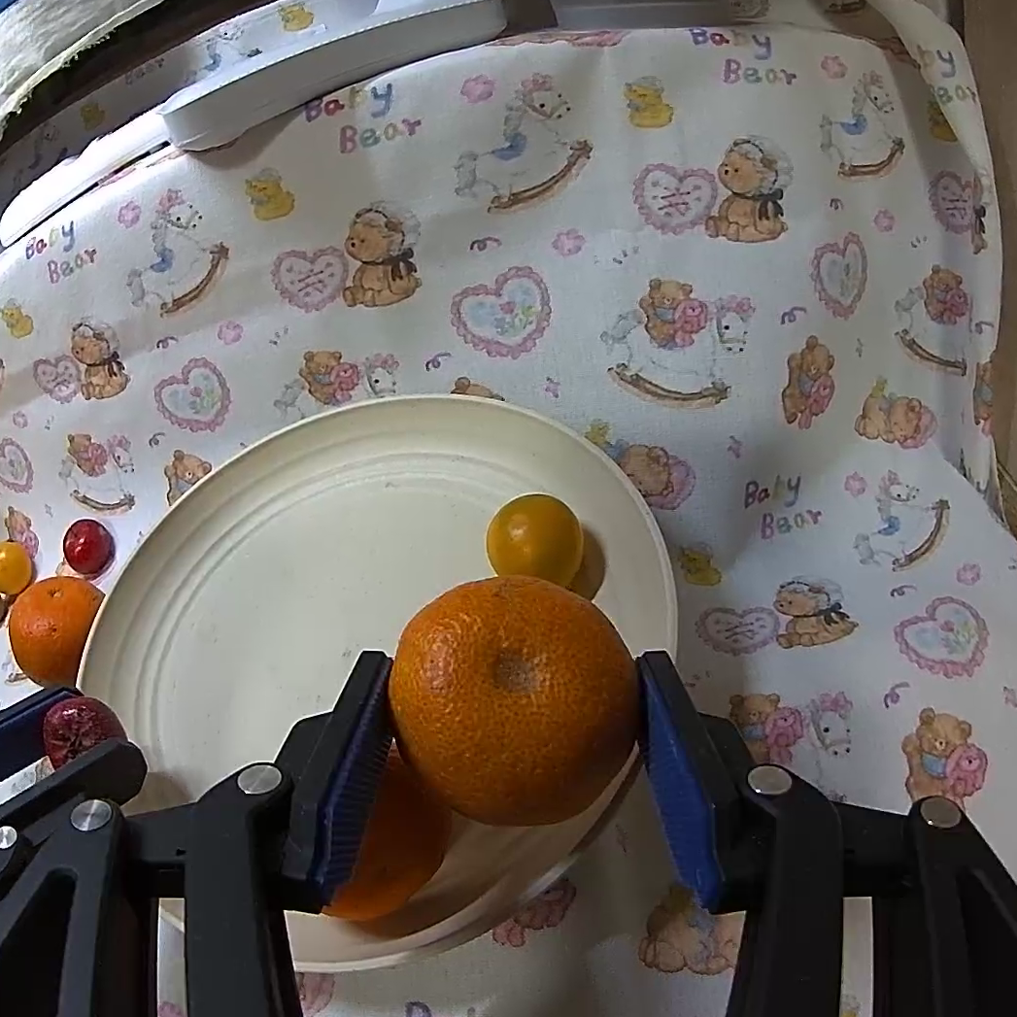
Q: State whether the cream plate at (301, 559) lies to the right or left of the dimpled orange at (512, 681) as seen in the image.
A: left
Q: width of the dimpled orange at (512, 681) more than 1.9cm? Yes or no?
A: yes
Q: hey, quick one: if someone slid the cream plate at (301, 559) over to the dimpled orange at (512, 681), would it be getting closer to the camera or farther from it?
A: closer
